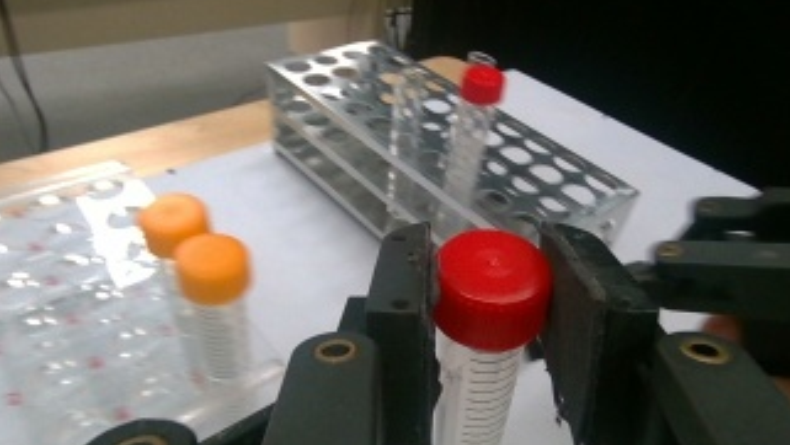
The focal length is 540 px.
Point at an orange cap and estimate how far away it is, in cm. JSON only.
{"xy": [171, 220], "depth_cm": 16.3}
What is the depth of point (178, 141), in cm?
45.3
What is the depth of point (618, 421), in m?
0.08
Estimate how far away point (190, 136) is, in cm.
46.0
